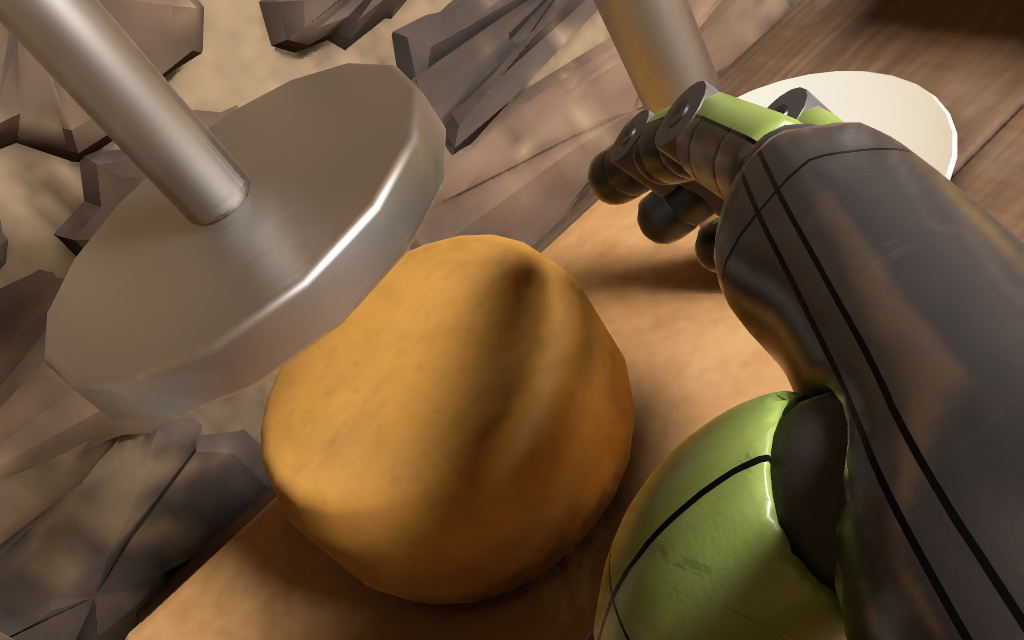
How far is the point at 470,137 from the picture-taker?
54.6 cm

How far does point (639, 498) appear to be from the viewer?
0.368 feet

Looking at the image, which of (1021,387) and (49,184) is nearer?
(1021,387)

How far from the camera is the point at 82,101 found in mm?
175

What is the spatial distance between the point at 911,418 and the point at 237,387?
0.401 ft

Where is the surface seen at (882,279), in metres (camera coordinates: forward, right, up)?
(0.099, 0.040, 0.004)

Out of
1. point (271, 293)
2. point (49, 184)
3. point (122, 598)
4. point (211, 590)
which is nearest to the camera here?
point (271, 293)

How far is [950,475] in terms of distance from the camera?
78mm

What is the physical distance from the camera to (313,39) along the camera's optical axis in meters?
0.469

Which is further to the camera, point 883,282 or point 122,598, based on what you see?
point 122,598

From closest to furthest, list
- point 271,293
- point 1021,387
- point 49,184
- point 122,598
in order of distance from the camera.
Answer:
point 1021,387 → point 271,293 → point 49,184 → point 122,598

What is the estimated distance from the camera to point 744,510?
9.7 cm

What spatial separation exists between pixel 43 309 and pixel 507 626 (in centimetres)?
31.5

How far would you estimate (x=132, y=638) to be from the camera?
1.068 feet

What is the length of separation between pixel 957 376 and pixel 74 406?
475 mm

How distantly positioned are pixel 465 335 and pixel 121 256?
0.091 metres

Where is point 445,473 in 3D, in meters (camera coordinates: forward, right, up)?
(0.226, -0.016, -0.038)

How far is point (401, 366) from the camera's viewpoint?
10.20 inches

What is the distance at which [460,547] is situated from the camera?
236 mm

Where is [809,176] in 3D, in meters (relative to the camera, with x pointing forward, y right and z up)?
(0.120, 0.039, 0.019)

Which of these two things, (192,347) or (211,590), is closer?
(192,347)

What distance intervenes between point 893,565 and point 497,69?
1.585 ft

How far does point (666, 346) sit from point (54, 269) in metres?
0.321
